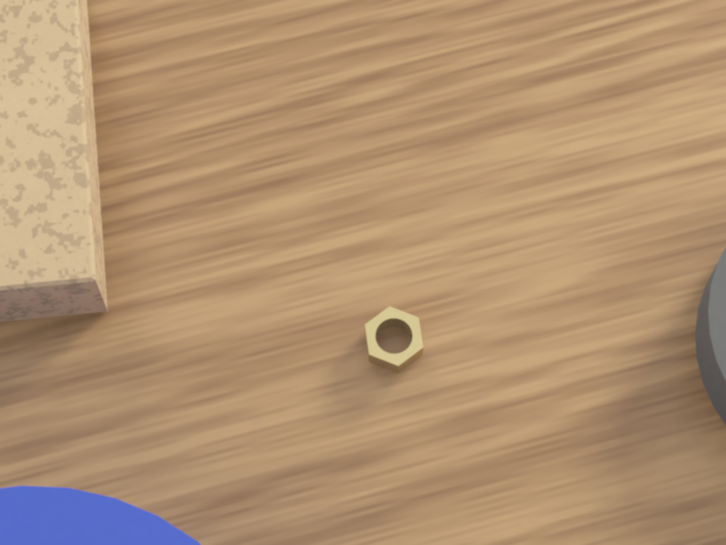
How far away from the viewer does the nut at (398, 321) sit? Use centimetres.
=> 47.8
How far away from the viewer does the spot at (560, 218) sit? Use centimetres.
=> 49.2
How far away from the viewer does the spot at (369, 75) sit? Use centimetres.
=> 50.4
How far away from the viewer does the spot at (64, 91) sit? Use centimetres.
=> 47.5
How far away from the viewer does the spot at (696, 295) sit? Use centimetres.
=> 48.5
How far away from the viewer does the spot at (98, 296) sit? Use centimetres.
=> 47.1
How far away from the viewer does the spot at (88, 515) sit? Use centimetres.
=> 41.9
